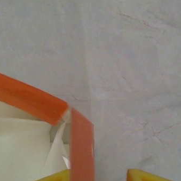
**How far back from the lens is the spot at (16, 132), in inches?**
7.6 inches.

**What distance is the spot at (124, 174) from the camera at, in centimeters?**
19.4 centimeters.

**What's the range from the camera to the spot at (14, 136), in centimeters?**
19.1 centimeters.

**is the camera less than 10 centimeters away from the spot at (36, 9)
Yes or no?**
No.

